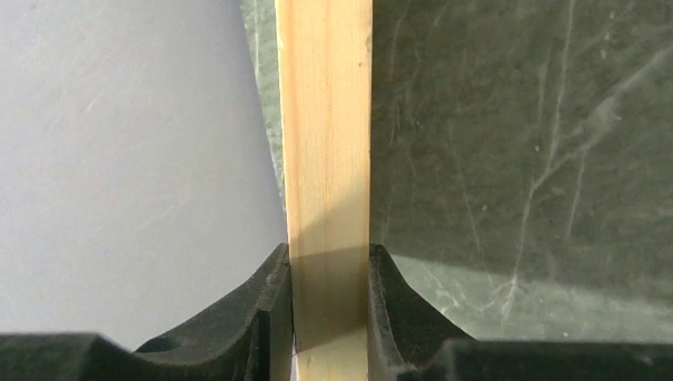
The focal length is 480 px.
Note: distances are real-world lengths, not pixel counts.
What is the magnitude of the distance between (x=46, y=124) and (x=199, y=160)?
15.5cm

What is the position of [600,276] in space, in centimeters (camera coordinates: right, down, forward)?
(15.9, 5.2, 28.5)

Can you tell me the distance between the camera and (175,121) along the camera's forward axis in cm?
54.6

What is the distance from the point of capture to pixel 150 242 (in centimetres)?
53.9

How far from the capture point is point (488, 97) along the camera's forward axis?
317 millimetres

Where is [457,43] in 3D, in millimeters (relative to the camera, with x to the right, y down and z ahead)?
(83, -100, 326)

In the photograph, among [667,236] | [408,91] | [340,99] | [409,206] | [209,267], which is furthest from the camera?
[209,267]

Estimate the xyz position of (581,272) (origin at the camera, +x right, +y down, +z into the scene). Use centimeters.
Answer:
(15.2, 5.1, 29.4)

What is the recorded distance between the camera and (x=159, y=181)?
540mm

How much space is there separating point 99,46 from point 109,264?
227 millimetres

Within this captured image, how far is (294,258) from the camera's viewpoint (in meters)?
0.127

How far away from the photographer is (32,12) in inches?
18.36

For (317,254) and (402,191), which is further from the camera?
(402,191)

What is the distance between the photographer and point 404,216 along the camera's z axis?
415mm

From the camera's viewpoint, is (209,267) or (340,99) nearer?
(340,99)

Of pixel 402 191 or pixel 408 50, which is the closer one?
pixel 408 50

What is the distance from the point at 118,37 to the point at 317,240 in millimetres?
477

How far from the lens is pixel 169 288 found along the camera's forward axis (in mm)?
553

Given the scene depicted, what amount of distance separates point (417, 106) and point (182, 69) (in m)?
0.303

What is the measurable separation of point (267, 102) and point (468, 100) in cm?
28.7

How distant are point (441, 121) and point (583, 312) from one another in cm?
16.1

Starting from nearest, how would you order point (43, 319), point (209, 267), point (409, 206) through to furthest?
point (409, 206)
point (43, 319)
point (209, 267)

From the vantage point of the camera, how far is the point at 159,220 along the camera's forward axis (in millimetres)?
543
